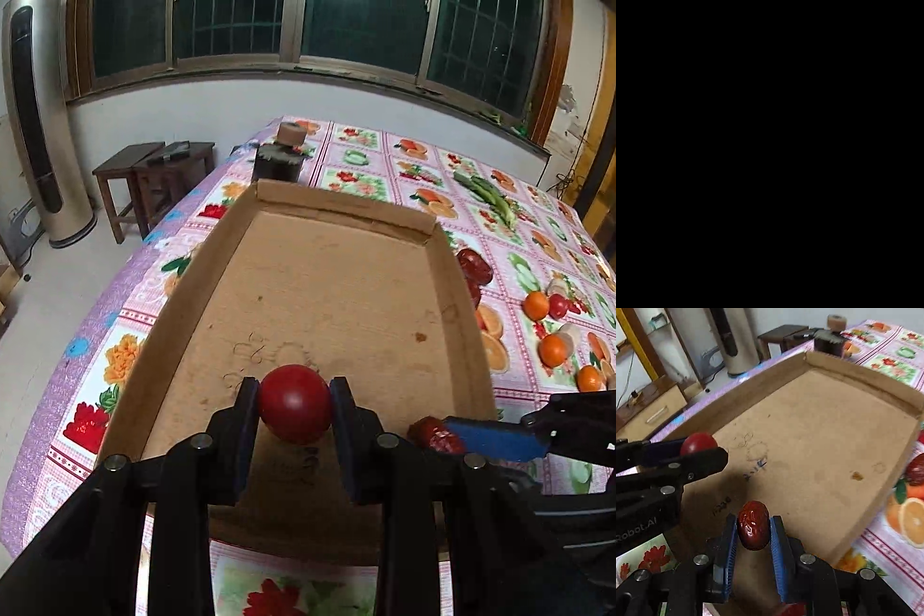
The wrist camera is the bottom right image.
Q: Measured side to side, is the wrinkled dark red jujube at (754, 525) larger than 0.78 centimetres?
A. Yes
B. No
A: A.
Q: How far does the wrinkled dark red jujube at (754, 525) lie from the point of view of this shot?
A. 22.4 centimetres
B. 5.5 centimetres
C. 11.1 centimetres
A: C.
